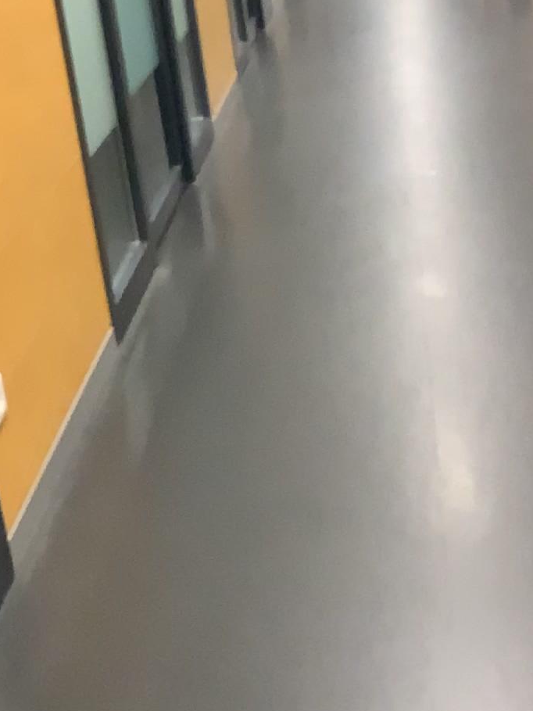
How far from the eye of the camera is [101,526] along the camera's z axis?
2.66 meters

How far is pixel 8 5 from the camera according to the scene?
8.43 feet

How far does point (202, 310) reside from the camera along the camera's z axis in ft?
12.1

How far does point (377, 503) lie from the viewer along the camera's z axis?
2614 mm

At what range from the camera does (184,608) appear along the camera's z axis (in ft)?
7.78

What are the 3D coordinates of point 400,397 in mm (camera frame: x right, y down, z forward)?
(313, 96, 3019)

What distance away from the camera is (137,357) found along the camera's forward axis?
342 centimetres

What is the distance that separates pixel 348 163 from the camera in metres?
4.78

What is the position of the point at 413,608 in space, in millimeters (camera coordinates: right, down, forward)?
(252, 436, 2293)

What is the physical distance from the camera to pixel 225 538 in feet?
8.44

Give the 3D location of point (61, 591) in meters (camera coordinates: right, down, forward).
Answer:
(-0.39, 0.45, 2.46)

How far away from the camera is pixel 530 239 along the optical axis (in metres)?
3.84
